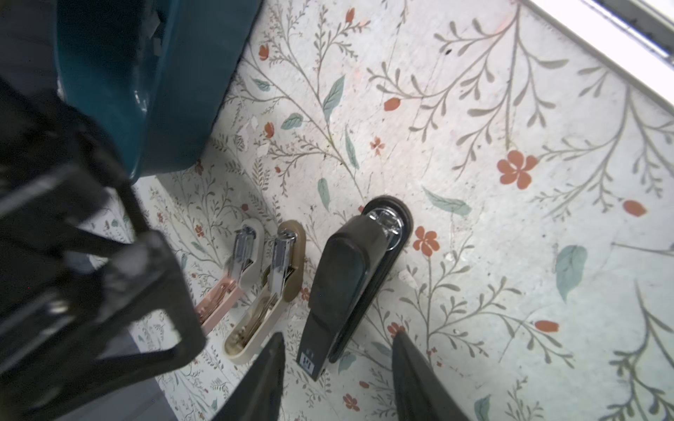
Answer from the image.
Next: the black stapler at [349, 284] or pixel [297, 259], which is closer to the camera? The black stapler at [349, 284]
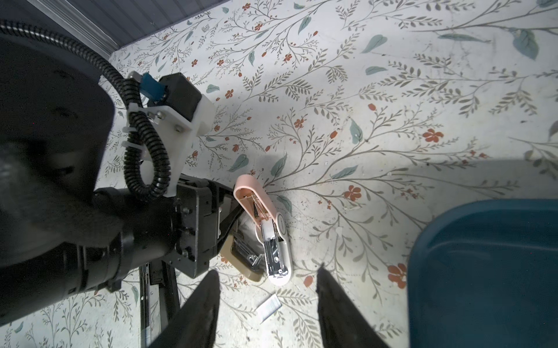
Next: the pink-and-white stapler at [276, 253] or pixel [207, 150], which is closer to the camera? The pink-and-white stapler at [276, 253]
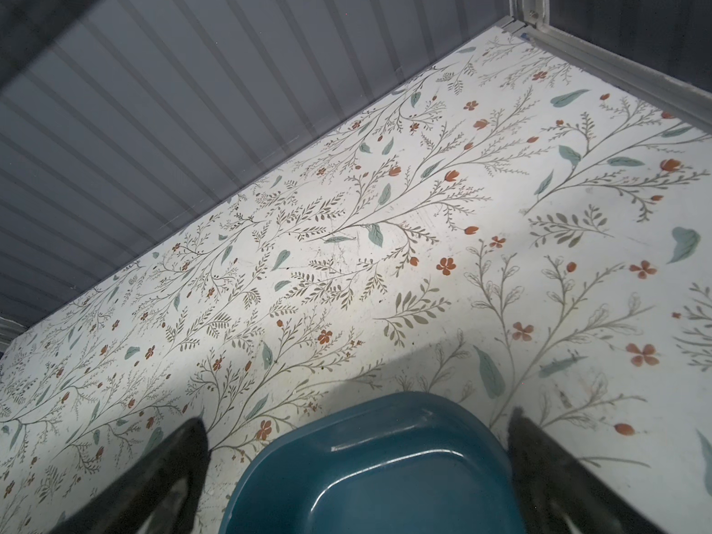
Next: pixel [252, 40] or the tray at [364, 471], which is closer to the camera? The tray at [364, 471]
